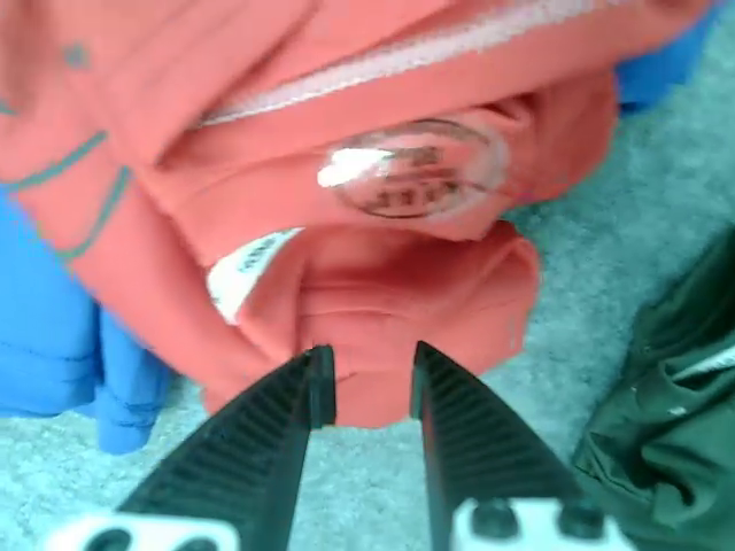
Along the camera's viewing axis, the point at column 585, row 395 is 7.3 inches out.
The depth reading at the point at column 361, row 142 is 4.1 inches.
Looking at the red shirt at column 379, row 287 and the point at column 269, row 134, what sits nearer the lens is the point at column 269, row 134.
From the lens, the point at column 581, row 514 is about 3.0 inches away.
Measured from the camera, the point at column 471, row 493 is 3.3 inches away.
